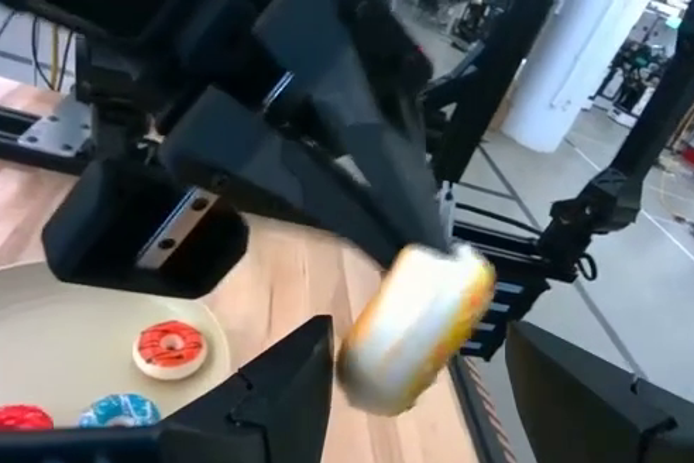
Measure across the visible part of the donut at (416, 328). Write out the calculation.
Actual span ≈ 4.3 cm
Edges: (359, 408), (466, 245)
Span in the image = √((466 - 359)² + (408 - 245)²) = 195 px
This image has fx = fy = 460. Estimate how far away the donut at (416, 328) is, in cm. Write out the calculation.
Distance from the camera = focal length · actual span / span in the image = 460 · 4.3 / 195 = 10.1 cm
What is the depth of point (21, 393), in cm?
29.1
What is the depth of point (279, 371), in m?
0.076
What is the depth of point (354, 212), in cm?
11.6
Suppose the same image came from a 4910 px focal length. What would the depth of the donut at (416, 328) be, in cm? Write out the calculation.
Distance from the camera = focal length · actual span / span in the image = 4910 · 4.3 / 195 = 108.3 cm
